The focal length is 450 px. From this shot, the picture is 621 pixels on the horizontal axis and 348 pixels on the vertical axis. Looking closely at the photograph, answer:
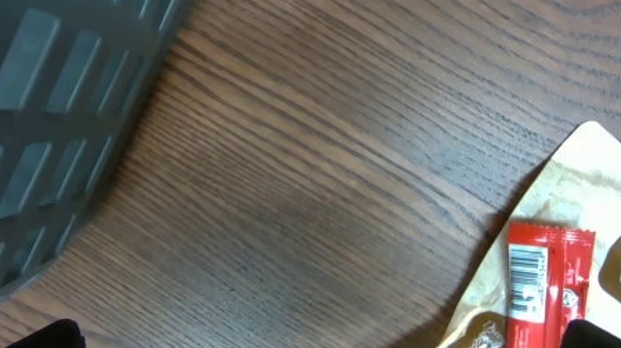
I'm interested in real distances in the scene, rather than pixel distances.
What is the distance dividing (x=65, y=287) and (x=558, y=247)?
0.809ft

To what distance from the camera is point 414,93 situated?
0.219m

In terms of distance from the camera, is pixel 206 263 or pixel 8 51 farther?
pixel 206 263

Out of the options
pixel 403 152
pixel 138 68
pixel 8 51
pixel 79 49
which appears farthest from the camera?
pixel 403 152

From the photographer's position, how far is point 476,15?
214 millimetres

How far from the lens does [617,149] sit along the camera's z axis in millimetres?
211

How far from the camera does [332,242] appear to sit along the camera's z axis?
227 mm

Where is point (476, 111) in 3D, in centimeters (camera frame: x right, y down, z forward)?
(8.0, -3.0, 21.7)

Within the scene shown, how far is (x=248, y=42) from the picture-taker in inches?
8.83

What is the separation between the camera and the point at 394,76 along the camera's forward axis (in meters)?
0.219

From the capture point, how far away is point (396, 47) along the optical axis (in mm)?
218

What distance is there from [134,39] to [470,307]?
191 millimetres

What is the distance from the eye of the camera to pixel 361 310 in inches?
8.96

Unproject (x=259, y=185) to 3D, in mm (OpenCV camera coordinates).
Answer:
(-26, 6, 228)

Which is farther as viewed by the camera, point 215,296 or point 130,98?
point 215,296

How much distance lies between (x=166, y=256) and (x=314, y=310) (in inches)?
3.24

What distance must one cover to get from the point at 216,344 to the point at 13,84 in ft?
0.543

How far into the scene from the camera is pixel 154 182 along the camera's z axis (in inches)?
9.18

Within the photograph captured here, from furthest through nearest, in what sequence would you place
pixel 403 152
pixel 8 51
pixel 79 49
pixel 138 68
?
1. pixel 403 152
2. pixel 138 68
3. pixel 79 49
4. pixel 8 51

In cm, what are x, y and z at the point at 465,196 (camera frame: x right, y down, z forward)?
(7.6, 1.1, 22.0)

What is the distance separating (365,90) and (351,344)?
0.425 ft

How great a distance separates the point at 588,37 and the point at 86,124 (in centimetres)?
22.5

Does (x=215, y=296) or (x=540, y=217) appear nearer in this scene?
(x=540, y=217)
